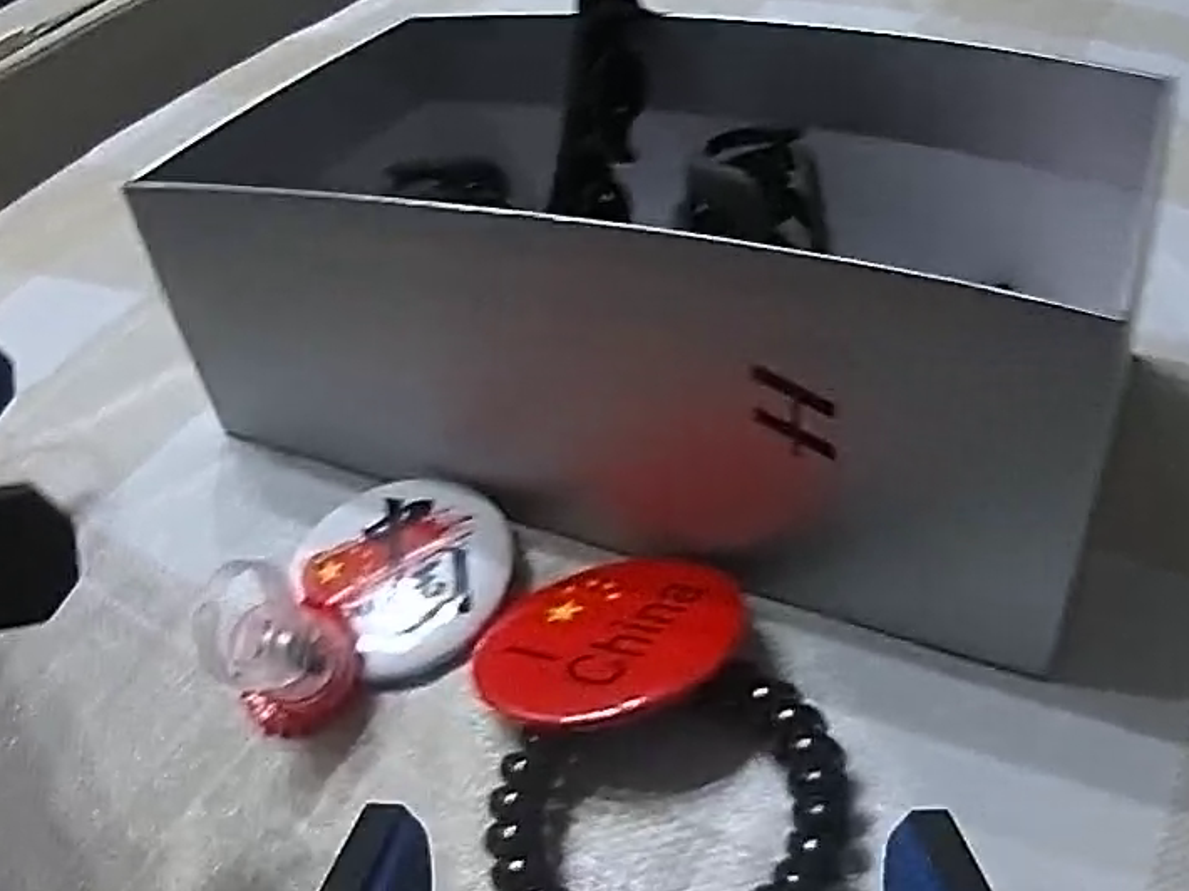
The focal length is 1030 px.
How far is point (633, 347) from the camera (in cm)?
14.4
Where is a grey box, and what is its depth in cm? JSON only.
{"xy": [880, 429], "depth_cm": 13.3}
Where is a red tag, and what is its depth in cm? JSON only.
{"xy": [618, 640], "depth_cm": 15.0}
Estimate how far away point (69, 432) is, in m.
0.231
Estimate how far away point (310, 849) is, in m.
0.144
